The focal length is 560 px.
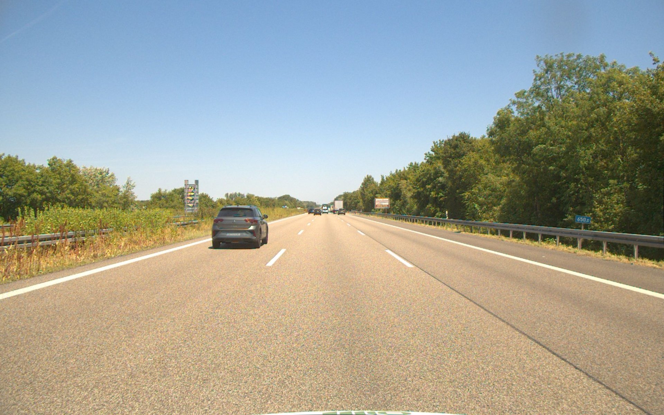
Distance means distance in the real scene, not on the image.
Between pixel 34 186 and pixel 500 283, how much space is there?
196ft

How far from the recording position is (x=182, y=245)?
2228 cm

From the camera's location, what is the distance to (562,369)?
532 centimetres

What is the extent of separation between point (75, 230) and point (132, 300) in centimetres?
1007

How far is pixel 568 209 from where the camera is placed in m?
30.3

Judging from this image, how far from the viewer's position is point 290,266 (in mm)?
14594

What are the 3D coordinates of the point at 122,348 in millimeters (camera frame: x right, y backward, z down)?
(-2314, -6026, 1484)

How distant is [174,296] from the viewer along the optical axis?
9587 mm

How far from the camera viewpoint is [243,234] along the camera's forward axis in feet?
60.5

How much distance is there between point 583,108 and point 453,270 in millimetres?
18848

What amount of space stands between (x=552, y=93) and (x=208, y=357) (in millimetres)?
33468

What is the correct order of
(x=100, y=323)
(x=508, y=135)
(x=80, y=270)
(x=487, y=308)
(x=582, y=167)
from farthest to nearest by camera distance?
(x=508, y=135) > (x=582, y=167) > (x=80, y=270) > (x=487, y=308) > (x=100, y=323)

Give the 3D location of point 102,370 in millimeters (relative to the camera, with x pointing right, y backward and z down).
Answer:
(-2188, -5192, 1477)

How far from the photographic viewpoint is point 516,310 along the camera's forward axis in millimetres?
8395

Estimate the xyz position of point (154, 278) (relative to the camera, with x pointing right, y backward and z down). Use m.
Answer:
(-3.91, -11.94, 1.52)

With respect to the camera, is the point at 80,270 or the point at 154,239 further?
the point at 154,239

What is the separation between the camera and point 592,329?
7.18 m

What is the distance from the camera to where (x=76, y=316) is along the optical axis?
7783mm

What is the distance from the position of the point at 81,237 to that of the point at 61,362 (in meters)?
13.4

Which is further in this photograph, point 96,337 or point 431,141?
point 431,141

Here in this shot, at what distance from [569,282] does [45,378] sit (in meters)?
10.0

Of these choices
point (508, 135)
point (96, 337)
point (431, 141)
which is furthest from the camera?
point (431, 141)

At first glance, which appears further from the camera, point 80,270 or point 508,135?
point 508,135
